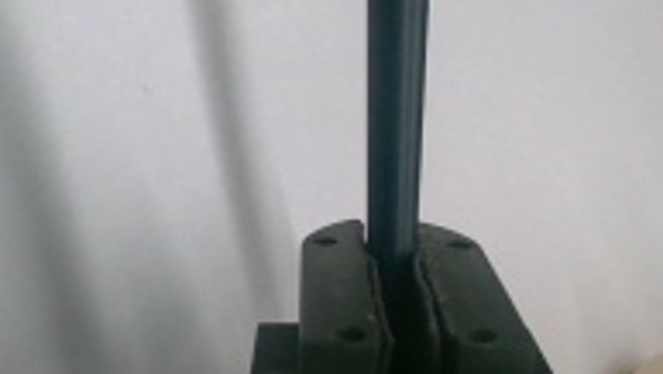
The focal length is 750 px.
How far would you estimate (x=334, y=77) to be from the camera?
155mm

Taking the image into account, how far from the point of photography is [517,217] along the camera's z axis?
0.20 m

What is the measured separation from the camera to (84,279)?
3.93 inches

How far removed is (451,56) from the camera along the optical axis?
19.6cm

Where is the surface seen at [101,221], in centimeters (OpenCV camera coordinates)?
(-3.2, 0.5, 10.5)

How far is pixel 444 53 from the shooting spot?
194 mm

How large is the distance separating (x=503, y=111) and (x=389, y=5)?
137mm

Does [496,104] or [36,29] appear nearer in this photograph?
[36,29]

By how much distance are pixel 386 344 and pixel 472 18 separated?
15.1 centimetres

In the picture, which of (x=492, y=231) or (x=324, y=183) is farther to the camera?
(x=492, y=231)

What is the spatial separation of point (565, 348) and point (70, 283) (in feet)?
0.48

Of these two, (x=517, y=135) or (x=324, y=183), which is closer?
(x=324, y=183)

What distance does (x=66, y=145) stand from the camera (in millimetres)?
104

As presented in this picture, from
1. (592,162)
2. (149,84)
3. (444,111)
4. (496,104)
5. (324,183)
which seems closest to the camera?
(149,84)

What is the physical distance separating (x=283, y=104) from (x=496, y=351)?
0.08m

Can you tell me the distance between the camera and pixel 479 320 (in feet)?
0.26

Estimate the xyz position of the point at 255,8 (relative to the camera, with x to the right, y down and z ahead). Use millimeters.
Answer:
(-14, -33, 143)

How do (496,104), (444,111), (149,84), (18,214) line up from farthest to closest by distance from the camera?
(496,104) > (444,111) > (149,84) > (18,214)

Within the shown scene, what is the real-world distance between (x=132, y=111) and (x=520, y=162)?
12.8 centimetres

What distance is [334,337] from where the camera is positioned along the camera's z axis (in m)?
0.08

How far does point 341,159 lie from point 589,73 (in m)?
0.16

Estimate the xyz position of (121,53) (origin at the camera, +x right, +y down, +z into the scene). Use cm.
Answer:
(-3.2, -2.0, 11.6)

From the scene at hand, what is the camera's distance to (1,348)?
0.291 feet
